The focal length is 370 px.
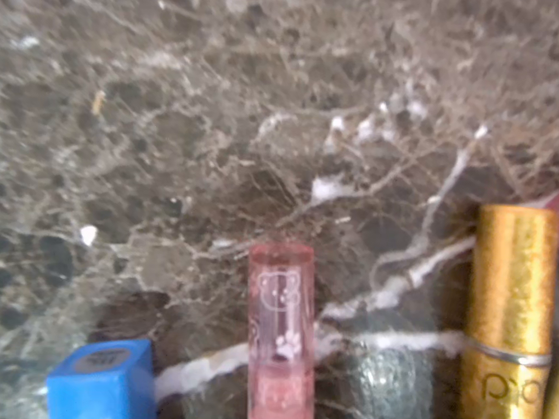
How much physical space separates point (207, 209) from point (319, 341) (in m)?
0.05

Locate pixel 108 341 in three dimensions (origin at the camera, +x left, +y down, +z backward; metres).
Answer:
(0.048, 0.035, -0.105)

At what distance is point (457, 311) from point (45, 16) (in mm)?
138

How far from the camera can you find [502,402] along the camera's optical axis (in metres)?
0.09

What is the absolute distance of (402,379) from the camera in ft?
0.35

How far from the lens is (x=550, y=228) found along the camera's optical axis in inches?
3.61

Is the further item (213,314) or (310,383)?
(213,314)

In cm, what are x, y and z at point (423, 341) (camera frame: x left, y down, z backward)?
(-4.2, 3.6, -10.8)

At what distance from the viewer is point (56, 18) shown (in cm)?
9.9

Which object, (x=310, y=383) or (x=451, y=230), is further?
(x=451, y=230)

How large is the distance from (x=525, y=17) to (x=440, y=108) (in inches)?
1.34

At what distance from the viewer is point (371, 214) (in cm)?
10.5

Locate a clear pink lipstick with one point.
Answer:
[279, 328]

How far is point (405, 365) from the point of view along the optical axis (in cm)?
10.8

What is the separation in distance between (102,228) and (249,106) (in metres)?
0.05

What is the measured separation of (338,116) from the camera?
10.3 cm

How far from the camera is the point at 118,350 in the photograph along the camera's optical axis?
0.10m
